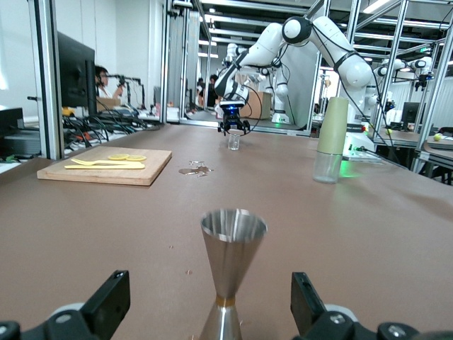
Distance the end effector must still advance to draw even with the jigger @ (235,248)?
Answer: 15mm
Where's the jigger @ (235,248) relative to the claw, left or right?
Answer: right
